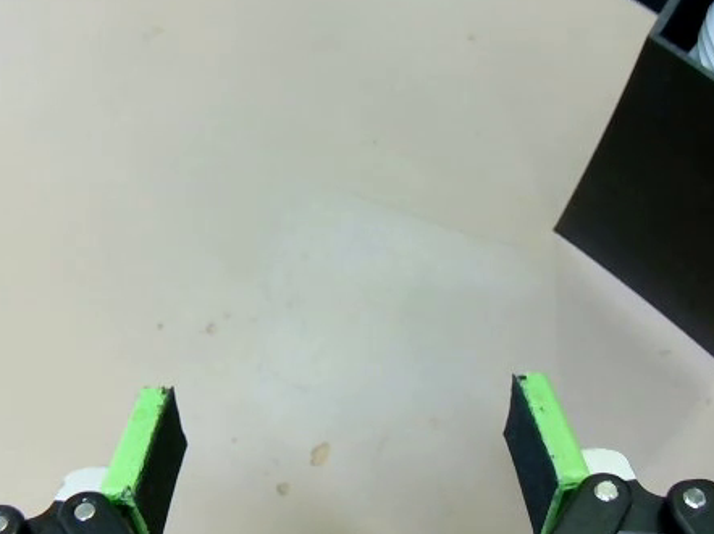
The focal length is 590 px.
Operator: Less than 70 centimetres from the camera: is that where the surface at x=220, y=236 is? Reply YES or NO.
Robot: YES
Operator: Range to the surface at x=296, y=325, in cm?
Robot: about 26.6 centimetres
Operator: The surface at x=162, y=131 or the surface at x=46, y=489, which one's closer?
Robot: the surface at x=46, y=489
